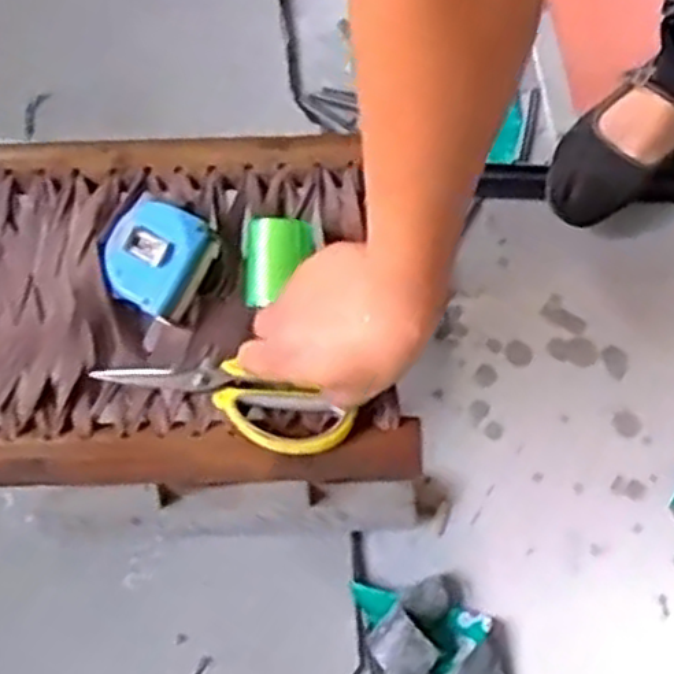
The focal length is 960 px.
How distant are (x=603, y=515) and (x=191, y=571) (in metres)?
0.35

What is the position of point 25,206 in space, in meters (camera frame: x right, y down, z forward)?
(-0.211, -0.089, 0.655)

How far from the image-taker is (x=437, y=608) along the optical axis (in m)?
0.81

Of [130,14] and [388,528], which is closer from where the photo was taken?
[388,528]

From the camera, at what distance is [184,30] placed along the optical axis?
1.26 meters

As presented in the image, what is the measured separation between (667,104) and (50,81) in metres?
0.70

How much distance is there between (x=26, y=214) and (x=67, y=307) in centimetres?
7.4

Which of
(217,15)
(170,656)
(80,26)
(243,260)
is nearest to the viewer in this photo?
(243,260)

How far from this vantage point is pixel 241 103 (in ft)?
4.35

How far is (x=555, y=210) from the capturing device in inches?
34.62

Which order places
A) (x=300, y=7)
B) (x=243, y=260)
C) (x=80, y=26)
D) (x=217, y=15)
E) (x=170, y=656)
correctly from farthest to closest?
(x=217, y=15) → (x=80, y=26) → (x=300, y=7) → (x=170, y=656) → (x=243, y=260)

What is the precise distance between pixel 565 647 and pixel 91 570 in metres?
0.40

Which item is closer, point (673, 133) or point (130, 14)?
point (673, 133)

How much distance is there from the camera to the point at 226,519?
2.696 feet

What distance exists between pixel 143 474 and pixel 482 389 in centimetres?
37.8

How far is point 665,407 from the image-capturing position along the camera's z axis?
2.839 ft

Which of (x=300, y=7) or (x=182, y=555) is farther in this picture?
(x=300, y=7)

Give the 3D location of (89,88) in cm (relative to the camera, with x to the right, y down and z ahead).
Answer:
(-30.4, -30.6, 117.6)

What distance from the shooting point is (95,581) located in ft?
2.71

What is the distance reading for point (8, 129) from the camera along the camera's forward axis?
1112mm

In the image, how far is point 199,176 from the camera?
0.66 m

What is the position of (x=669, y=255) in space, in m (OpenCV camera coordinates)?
(0.321, -0.079, 0.922)

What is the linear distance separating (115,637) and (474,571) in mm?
302
